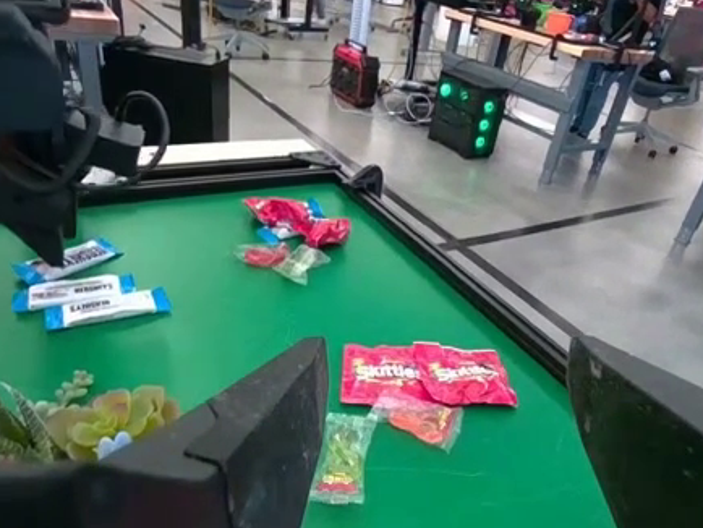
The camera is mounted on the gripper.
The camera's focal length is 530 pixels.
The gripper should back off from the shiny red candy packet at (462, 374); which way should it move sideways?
Left.

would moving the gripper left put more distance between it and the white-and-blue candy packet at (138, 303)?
No.

